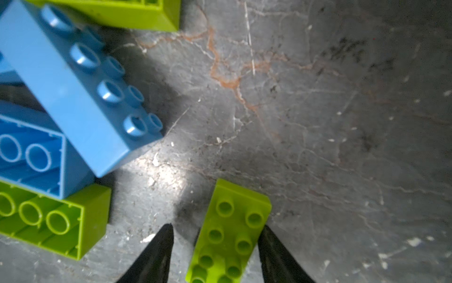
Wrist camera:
Does hugging the left side of the frame give less or more clearance from the green lego located at (156,15) than hugging the right side?
Answer: Less.
If the image were wrongly displayed as its mirror image, which way would one look from the green lego located at (156,15) to find the lime green studded plastic brick located at (239,207), left or right?
Answer: Left.
If the lime green studded plastic brick located at (239,207) and the blue brick located at (73,78) traded places, would the blue brick located at (73,78) then be on the left or right of the lime green studded plastic brick located at (239,207) in the photo?
Answer: Right.
